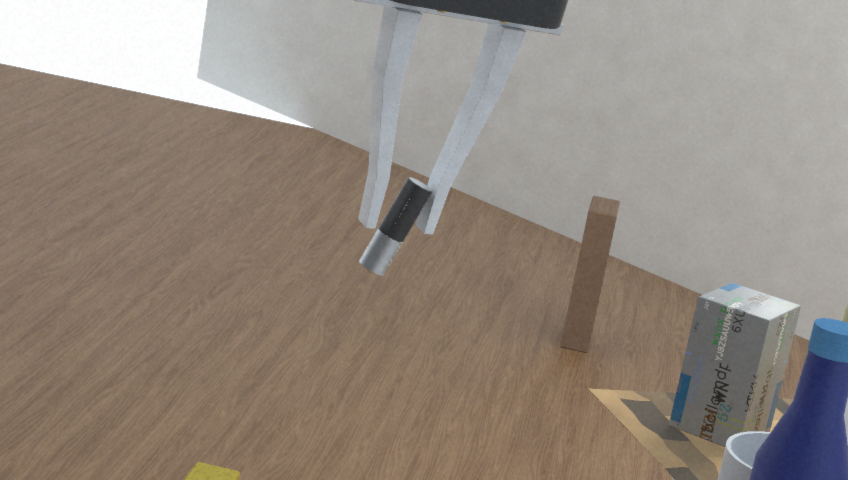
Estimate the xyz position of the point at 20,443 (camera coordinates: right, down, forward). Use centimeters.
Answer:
(-73.3, 37.0, 309.9)

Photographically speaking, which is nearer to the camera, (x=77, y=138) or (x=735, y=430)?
(x=735, y=430)

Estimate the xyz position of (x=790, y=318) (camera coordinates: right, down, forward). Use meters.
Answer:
(0.313, 0.067, 1.459)

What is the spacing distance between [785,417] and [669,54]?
3843 millimetres

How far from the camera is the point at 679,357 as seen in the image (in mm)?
4224

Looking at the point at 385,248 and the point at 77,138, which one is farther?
the point at 77,138

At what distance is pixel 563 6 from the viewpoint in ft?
2.692

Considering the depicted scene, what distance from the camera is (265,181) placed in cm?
514.4

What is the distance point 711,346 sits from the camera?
1.446 m

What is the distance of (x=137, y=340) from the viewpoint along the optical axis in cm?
369.4

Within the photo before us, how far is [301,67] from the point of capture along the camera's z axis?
19.552 feet

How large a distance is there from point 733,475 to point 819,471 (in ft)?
0.403

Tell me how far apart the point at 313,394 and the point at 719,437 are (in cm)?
217.8

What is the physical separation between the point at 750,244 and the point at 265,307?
4.651 feet

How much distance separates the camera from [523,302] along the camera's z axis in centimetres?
443.4

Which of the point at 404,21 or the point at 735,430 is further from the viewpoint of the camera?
the point at 735,430

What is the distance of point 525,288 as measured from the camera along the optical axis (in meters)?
4.555
